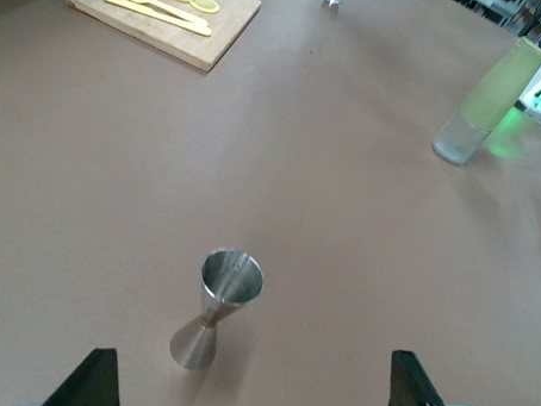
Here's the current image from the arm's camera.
| sensor-to-spot at pixel [539, 85] distance (m) | 1.145 |
| sensor-to-jigger located at [217, 310] distance (m) | 0.334 |
| sensor-to-spot at pixel [391, 229] distance (m) | 0.630 |
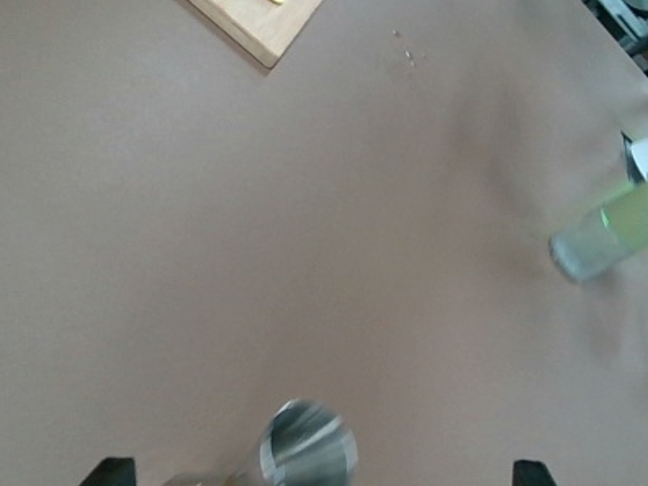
| sensor-to-spot at pixel [92, 387] distance (m) | 0.359 |
| sensor-to-spot at pixel [449, 156] distance (m) | 0.751 |
| sensor-to-jigger located at [267, 467] distance (m) | 0.290 |
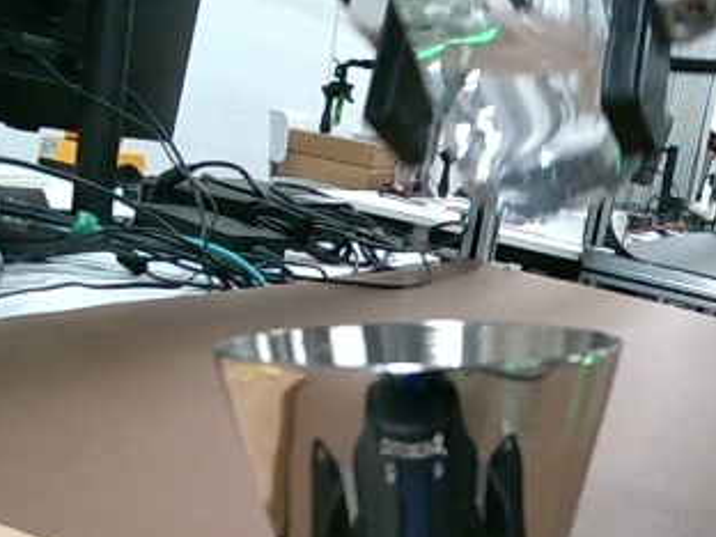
| sensor-to-jigger located at [418, 446] distance (m) | 0.089 |
| sensor-to-spot at pixel [131, 388] distance (m) | 0.521 |
| sensor-to-spot at pixel [118, 434] distance (m) | 0.448 |
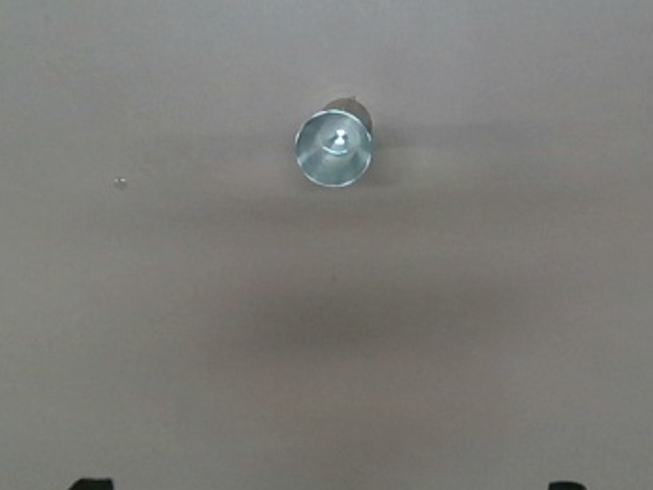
| sensor-to-spot at pixel [140, 487] distance (m) | 0.658 |
| sensor-to-silvery hourglass jigger located at [334, 147] distance (m) | 0.463 |
| sensor-to-spot at pixel [49, 206] distance (m) | 0.591 |
